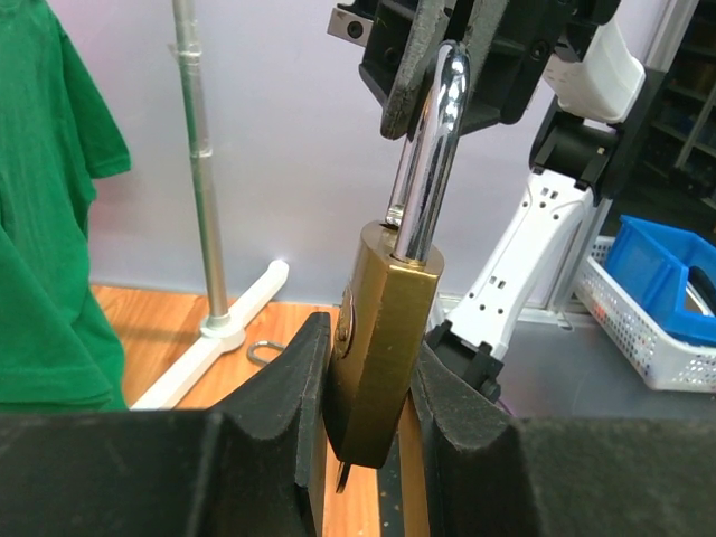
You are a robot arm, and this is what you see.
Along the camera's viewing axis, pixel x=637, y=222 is 82 cm out.
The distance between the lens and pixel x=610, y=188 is 47 cm.
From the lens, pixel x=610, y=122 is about 44 cm away.
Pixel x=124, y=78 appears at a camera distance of 65 cm.
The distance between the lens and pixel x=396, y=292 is 9 cm.
